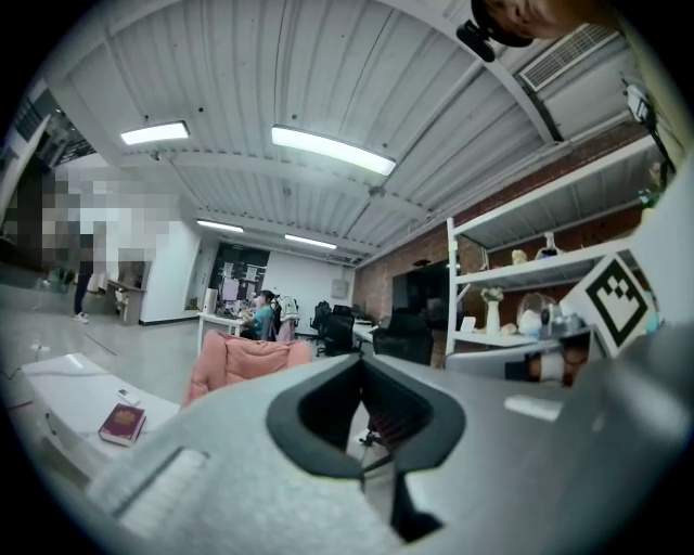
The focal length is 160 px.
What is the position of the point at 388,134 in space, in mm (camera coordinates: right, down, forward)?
(359, -1501, 1424)

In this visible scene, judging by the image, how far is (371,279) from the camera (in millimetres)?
4429

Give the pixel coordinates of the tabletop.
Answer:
[65, 385]

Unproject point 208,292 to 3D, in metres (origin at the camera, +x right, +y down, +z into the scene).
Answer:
(-1.849, 0.224, 1.657)

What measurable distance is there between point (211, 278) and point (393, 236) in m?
5.550

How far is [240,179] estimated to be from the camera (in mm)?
2213

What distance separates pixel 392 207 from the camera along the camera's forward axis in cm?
242.9

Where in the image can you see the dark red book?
[120,422]

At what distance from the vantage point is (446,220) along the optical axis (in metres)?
2.208

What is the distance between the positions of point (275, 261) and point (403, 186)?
14.067 ft

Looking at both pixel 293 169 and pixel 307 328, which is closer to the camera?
pixel 293 169

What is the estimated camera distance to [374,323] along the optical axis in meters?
3.720

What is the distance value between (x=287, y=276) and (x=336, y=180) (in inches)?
144.51

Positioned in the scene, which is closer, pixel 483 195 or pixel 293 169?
pixel 483 195

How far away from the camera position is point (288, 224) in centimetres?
381.1

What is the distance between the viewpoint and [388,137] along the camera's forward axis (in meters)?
1.448

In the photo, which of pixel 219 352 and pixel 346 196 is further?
pixel 346 196

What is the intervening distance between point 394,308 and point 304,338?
3.431 metres

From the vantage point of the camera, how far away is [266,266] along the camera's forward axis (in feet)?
15.631
